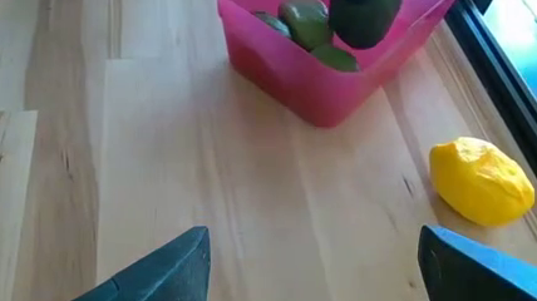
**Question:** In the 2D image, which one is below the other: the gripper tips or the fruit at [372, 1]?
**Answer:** the gripper tips

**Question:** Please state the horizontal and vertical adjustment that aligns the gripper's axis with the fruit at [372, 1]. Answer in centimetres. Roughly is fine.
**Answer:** 5 centimetres right; 7 centimetres up

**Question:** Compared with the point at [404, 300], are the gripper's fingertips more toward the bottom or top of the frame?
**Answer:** top

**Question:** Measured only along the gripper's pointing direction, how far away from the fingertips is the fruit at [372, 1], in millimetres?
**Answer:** 208 millimetres

